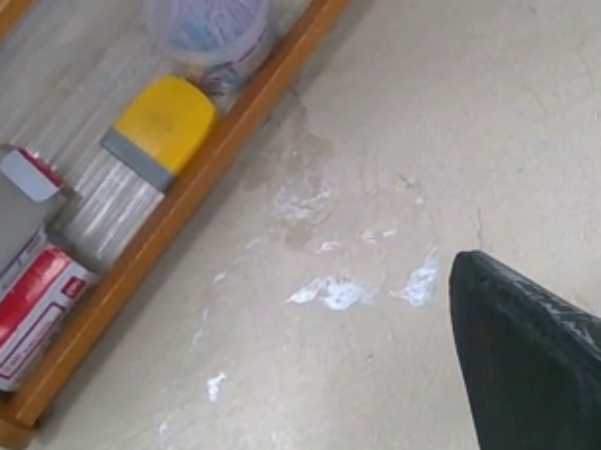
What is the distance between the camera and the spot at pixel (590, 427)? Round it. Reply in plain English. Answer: In this image, the depth of the spot at pixel (590, 427) is roughly 9 centimetres.
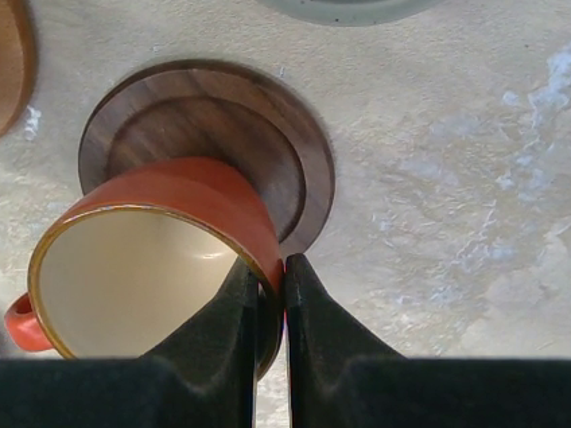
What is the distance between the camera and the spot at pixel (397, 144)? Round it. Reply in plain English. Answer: In this image, the depth of the spot at pixel (397, 144) is roughly 18 centimetres.
